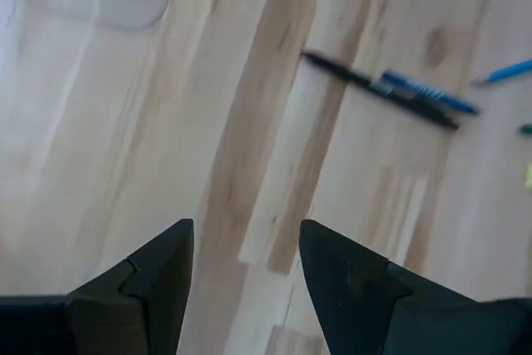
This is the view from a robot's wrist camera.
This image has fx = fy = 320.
To line the gripper up with the blue crayon at (433, 94), it needs to move 0.165 m to the right.
The left-right offset of the black pen at (412, 103) with respect to the end effector is 0.146 m to the right.
The camera is separated from the black pen at (412, 103) by 0.262 m.
